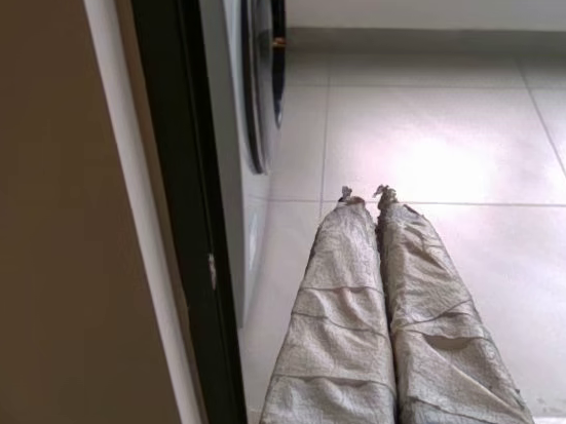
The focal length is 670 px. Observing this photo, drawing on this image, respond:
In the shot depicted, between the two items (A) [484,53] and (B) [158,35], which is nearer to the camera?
(B) [158,35]

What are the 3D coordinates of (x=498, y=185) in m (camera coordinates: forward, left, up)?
(1.506, -0.493, 0.060)

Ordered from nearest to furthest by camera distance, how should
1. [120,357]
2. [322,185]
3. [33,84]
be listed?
[33,84] → [120,357] → [322,185]

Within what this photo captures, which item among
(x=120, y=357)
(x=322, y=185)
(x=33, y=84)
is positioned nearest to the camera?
(x=33, y=84)

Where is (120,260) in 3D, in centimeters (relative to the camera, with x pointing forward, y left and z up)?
(51.8, 12.3, -3.7)

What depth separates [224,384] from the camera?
2.507 feet

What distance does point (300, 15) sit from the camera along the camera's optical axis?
200.7 cm

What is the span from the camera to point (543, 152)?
62.89 inches

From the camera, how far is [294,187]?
59.92 inches

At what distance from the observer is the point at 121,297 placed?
1.785 feet

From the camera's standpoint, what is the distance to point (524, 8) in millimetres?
1990

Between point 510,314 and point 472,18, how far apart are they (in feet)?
3.665

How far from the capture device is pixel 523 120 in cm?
170.6

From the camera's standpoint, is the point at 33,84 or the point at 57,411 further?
the point at 57,411

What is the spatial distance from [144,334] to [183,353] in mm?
124

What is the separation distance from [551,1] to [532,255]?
997mm

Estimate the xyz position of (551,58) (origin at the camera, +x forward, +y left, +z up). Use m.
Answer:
(1.939, -0.783, 0.447)

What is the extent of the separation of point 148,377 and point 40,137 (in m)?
0.261

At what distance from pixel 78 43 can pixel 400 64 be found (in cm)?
163.2

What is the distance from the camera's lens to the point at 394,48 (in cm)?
200.2

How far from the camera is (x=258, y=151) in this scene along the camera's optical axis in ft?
3.275

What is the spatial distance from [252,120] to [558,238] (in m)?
0.772
